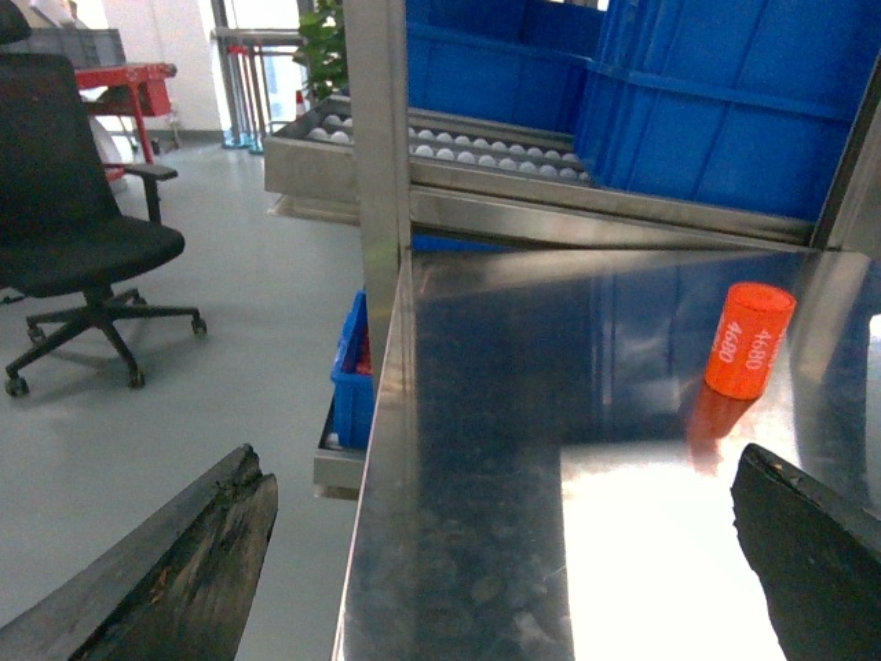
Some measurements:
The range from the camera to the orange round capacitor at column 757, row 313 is 40.4 cm.
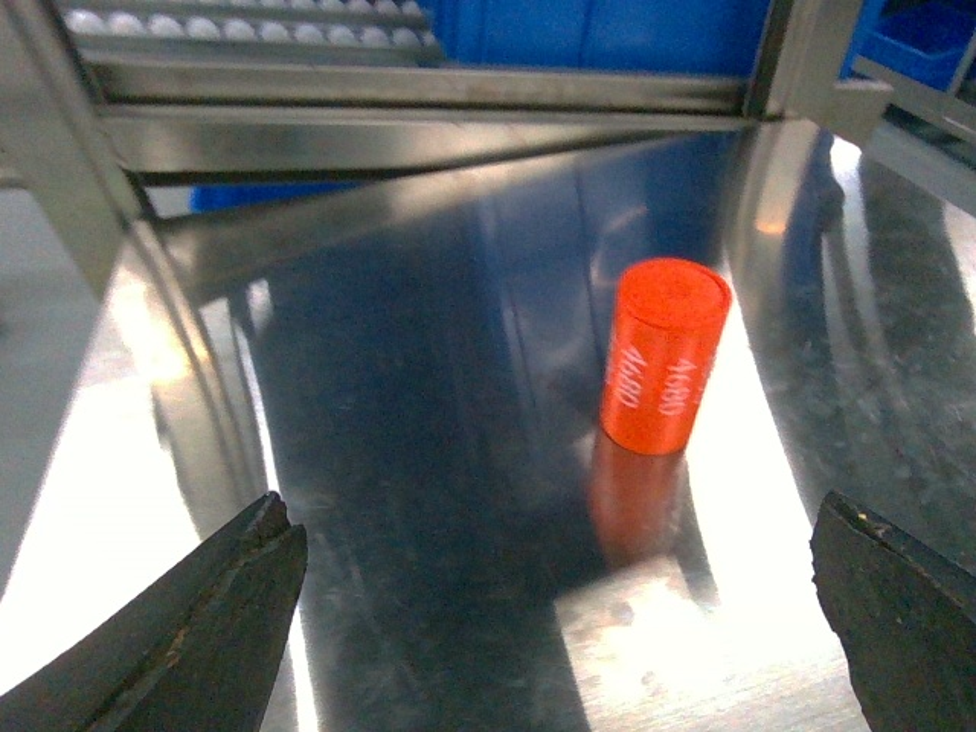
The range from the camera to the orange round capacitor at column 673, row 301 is 24.9 cm.
